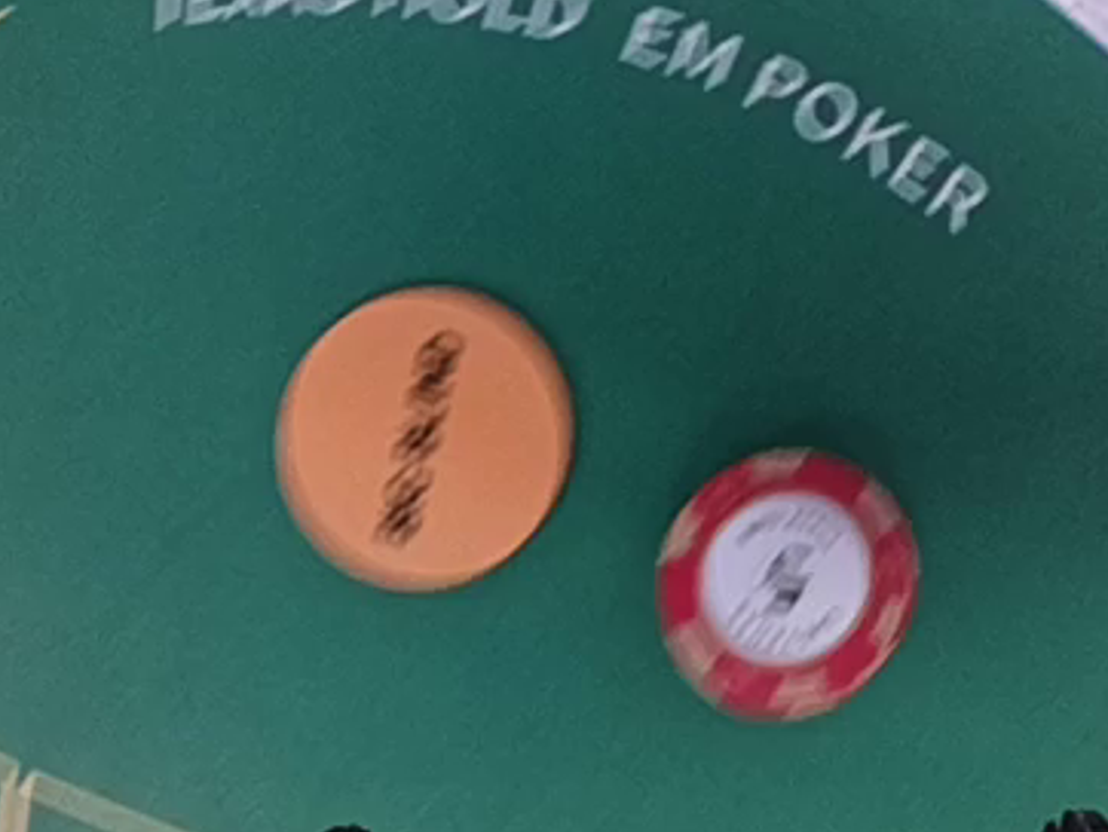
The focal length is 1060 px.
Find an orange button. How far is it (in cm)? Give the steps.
Location: (426, 414)
Endpoints: (317, 546), (533, 330)
Span in the image = √((533 − 317)² + (546 − 330)²) = 305 px
Actual span ≈ 5.3 cm
Depth = focal length × actual span / span in the image = 1060 × 5.3 / 305 = 18.4 cm
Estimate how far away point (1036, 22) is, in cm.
19.6
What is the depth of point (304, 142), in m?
0.181
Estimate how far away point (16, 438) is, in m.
0.169
